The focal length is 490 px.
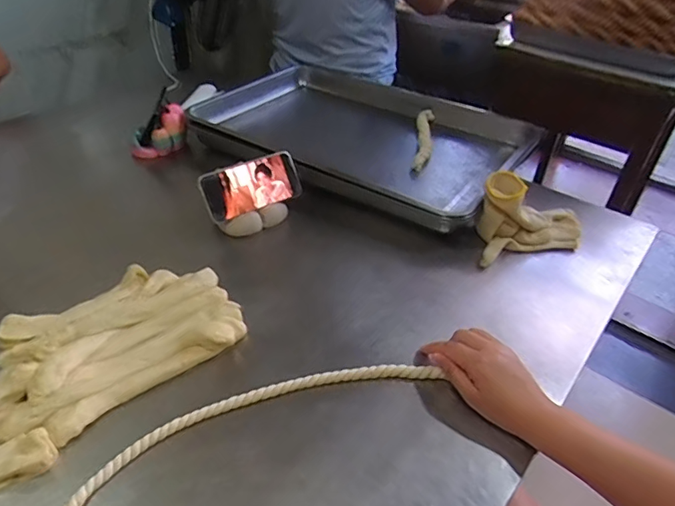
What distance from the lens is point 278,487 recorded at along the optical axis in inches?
17.34

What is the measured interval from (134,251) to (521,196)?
0.71 metres

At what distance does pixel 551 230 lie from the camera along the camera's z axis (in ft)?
2.47

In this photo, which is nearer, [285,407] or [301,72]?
[285,407]

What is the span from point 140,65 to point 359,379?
1.72m

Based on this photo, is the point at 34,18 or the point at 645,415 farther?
the point at 34,18

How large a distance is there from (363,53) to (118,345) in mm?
1042

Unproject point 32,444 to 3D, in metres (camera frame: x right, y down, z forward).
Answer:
(-0.279, 0.175, 0.448)

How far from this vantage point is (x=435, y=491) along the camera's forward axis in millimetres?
450

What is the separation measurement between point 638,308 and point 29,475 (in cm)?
184.9

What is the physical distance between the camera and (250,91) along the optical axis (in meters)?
1.08

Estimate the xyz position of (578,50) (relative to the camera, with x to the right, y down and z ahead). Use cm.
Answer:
(59.9, -50.6, 122.2)

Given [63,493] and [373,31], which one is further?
[373,31]

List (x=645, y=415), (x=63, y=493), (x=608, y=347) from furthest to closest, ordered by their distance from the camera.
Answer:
(x=608, y=347) → (x=645, y=415) → (x=63, y=493)

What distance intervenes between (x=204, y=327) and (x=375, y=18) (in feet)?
3.74

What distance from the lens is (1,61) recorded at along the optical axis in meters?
1.16

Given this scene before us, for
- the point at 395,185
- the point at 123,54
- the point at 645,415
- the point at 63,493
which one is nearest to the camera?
the point at 63,493

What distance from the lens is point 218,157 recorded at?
0.98 metres

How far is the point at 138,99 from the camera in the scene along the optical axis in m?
1.86

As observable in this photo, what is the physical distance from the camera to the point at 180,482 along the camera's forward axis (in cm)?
44.1

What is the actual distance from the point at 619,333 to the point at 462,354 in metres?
1.34

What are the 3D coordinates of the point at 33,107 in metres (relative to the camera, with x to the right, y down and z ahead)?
(-0.986, -0.472, 1.590)

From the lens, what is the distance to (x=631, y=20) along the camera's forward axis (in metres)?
1.25
